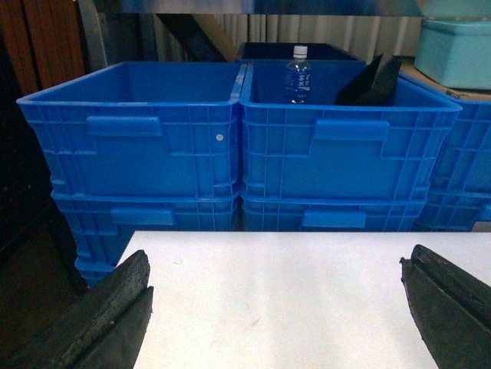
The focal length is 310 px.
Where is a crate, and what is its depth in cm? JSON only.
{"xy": [140, 128], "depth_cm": 42.6}
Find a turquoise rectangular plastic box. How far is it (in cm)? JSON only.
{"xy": [454, 49], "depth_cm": 51.7}
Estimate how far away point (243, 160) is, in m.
0.50
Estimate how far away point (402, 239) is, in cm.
50.4
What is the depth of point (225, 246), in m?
0.48
